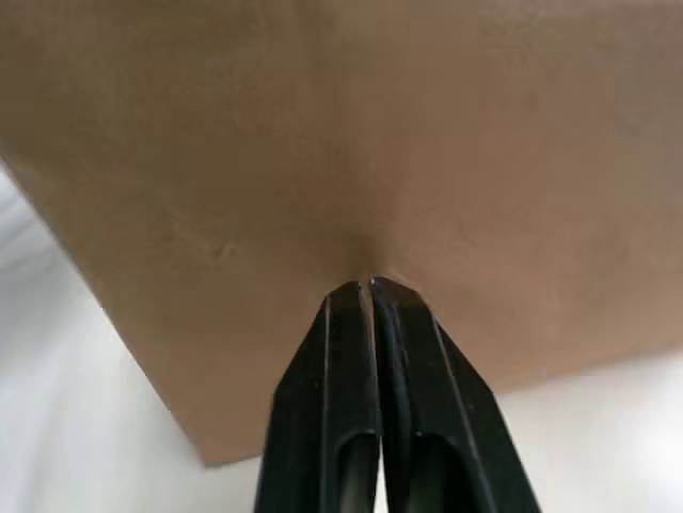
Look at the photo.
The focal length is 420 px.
Q1. please estimate depth for point [296, 26]
Use centimetres. A rough figure will do. Digits only.
A1. 7

Q2. 3.9 centimetres — is point [321, 233] closer than that to the camera? True or false?
A2. False

Q3. Give me the range from the camera to point [340, 175]. Use centimetres. A rough figure will do. Digits only.
A3. 9

Q4. What is the distance between point [321, 233] and point [266, 17], measured point to point (centimetres)? A rough figure will do. Digits only.
A4. 4

Q5. the camera and point [502, 20] more than 10 centimetres apart? True or false?
A5. False

Q6. how far away is point [384, 102] from the camera in this shot
Use centimetres. A rough figure will do. Digits only.
A6. 8

Q7. How far do you reckon point [384, 102] is from point [296, 26] (centimetres)? A rough figure will do. Digits only.
A7. 2

